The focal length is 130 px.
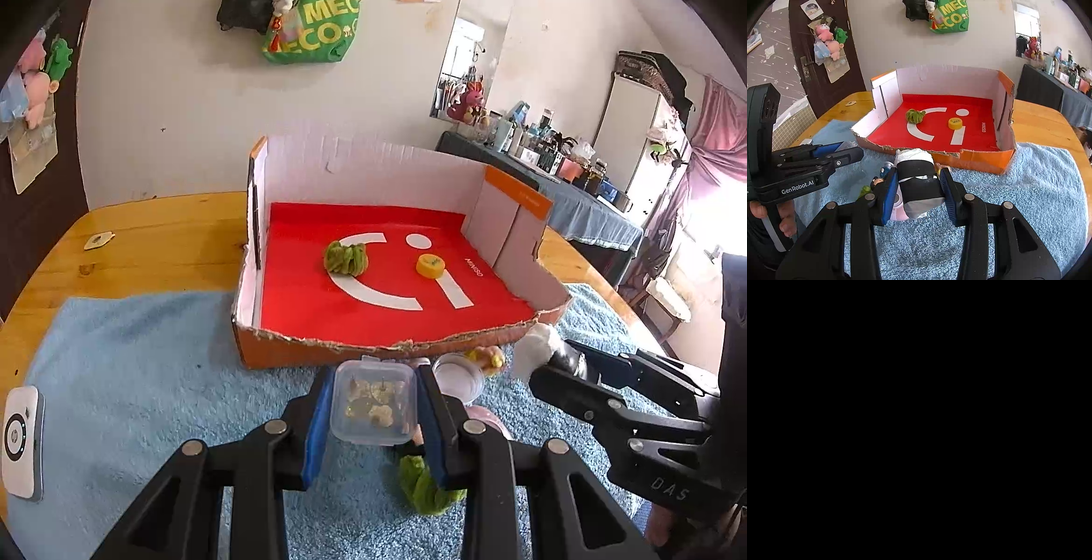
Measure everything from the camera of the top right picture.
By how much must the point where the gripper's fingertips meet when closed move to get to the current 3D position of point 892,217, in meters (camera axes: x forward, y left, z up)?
(0.004, 0.032, -0.056)

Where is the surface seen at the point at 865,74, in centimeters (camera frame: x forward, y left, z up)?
(147.7, 68.1, 80.5)

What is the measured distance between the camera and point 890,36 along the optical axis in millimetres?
1059

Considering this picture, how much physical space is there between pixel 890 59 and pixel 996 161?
57.75 inches

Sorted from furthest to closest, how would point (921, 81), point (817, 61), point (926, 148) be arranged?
point (817, 61) → point (921, 81) → point (926, 148)

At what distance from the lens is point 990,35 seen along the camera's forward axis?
772mm

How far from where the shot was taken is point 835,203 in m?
0.064

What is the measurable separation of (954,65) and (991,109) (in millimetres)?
142

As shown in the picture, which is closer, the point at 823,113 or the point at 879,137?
the point at 879,137

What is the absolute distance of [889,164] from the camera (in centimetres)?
20.0

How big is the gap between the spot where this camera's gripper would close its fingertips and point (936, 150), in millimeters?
97

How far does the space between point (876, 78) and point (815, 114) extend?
112.8cm

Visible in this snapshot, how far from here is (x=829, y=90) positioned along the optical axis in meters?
1.081

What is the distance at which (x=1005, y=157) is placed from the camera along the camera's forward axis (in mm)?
141

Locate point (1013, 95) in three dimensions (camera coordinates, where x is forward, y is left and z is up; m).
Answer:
(0.154, -0.142, 0.063)

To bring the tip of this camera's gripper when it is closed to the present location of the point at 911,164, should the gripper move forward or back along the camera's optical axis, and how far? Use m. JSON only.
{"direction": "back", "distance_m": 0.020}

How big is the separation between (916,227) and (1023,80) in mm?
1338

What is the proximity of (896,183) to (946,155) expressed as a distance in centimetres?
7.9

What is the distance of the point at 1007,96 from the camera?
0.191 metres

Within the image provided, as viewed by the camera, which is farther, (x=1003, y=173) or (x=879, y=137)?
(x=879, y=137)

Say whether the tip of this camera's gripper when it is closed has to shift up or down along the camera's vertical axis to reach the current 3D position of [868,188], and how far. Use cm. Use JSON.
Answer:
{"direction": "down", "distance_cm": 3.4}

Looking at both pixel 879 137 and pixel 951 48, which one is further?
pixel 951 48

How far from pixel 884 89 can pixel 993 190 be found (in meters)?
0.309

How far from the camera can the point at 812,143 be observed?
1.000 ft

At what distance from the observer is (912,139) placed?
253 mm

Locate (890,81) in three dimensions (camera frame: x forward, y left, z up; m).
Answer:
(0.323, 0.073, 0.147)

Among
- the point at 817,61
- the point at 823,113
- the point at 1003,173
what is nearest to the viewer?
the point at 1003,173
